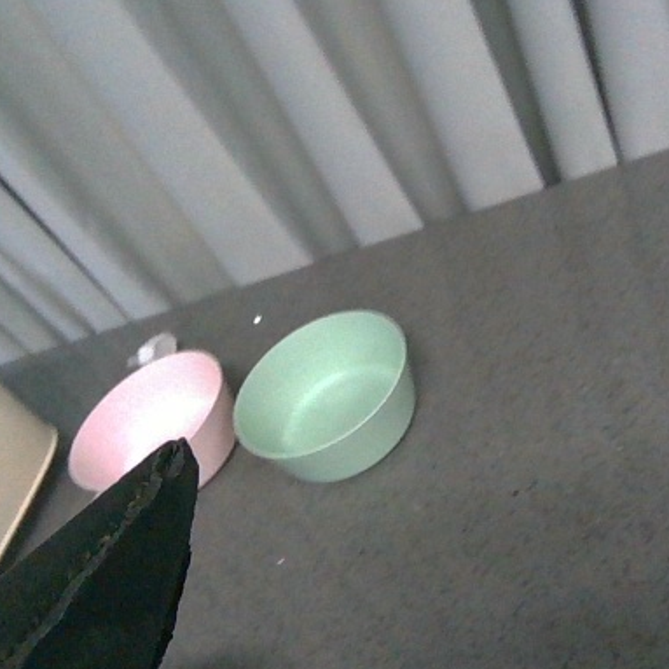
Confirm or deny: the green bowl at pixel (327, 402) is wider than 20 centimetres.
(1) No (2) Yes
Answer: 1
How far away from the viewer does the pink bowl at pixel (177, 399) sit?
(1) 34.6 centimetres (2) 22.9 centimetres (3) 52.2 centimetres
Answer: 3
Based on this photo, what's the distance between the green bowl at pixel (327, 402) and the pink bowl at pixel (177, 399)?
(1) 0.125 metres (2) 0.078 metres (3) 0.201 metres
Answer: 1
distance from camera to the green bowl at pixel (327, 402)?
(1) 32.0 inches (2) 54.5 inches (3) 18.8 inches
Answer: 3
